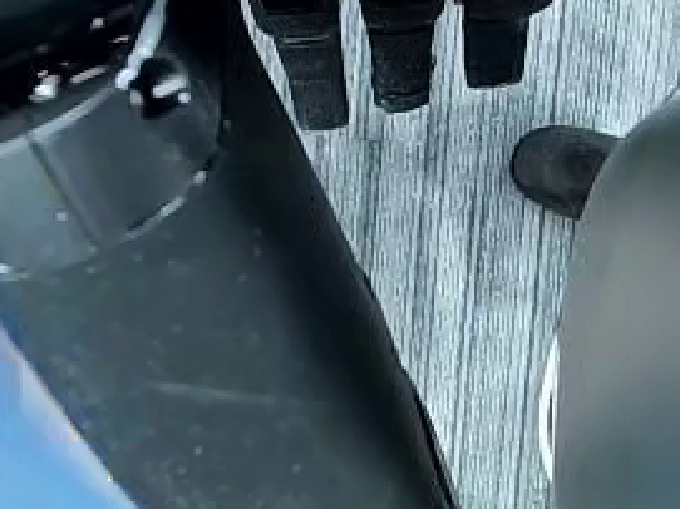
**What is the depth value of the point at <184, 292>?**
approx. 0.072 m

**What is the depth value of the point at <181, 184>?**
approx. 0.068 m

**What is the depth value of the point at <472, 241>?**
approx. 0.572 m

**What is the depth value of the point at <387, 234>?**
approx. 0.593 m

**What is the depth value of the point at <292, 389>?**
approx. 0.085 m

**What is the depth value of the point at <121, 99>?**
approx. 0.062 m

